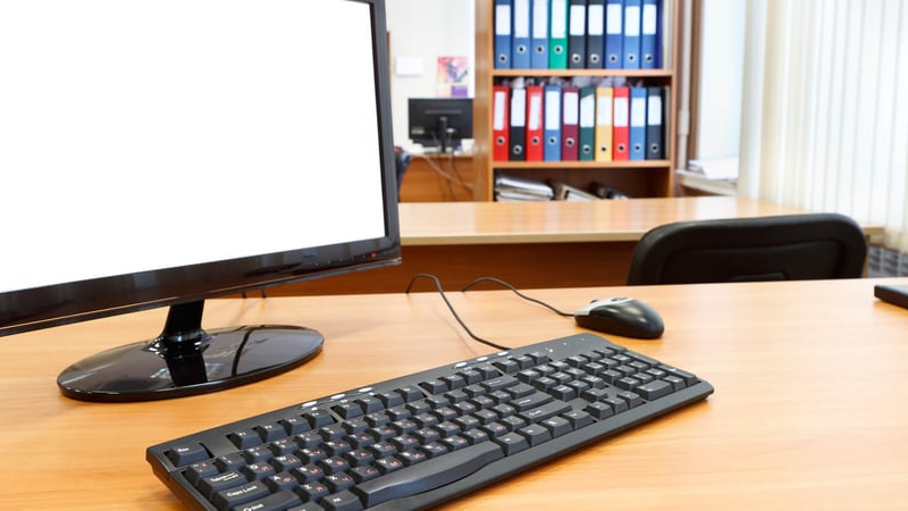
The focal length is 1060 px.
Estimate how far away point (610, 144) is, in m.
4.62
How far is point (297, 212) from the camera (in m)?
1.86
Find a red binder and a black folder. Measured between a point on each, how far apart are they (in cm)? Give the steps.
Red binder: pixel (535, 123), depth ≈ 458.0 cm
Black folder: pixel (516, 125), depth ≈ 458.5 cm
Gap across the image ≈ 7.5 cm
Depth gap = 458.5 − 458.0 = 0.5 cm
Straight-line distance = √(gap across the image² + depth gap²) = √(7.5² + 0.5²) = 7.5 cm
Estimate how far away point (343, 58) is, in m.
1.91
